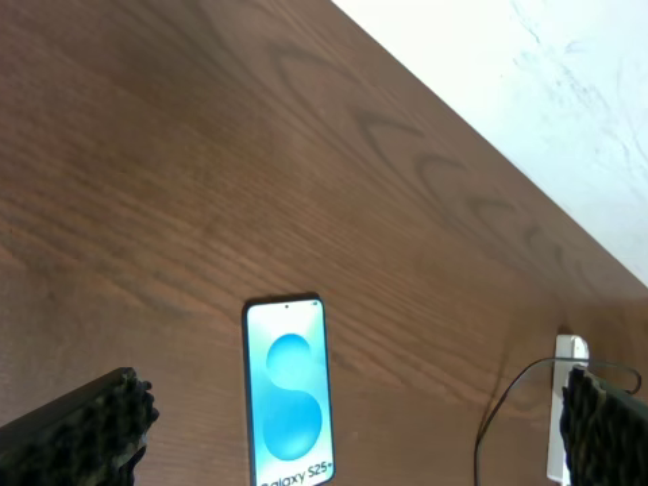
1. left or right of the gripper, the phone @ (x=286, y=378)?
My answer: left.
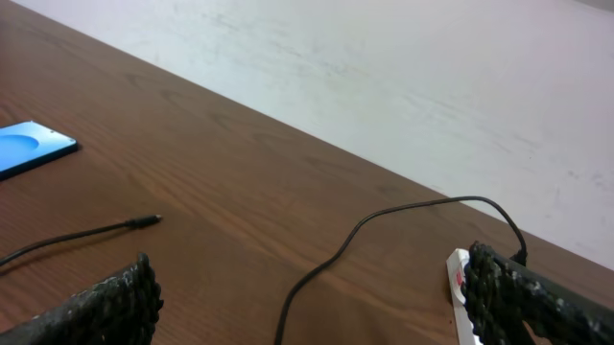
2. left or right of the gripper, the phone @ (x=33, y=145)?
My answer: left.
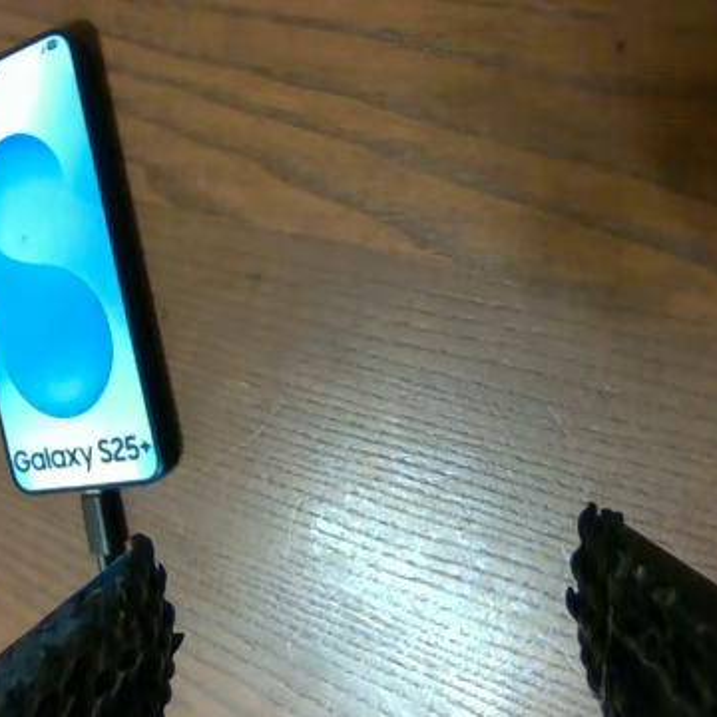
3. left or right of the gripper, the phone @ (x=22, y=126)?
My answer: left.
